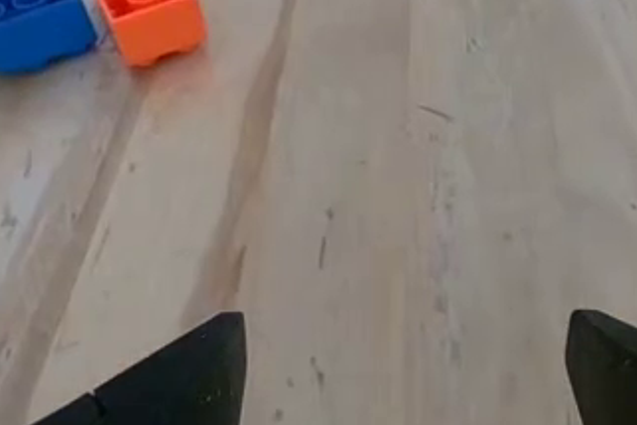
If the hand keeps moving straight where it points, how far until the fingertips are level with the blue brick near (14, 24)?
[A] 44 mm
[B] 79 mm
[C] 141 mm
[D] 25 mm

[C]

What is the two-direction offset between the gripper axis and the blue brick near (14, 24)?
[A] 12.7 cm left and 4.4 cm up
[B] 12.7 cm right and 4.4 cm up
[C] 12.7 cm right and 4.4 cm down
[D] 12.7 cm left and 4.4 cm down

[A]

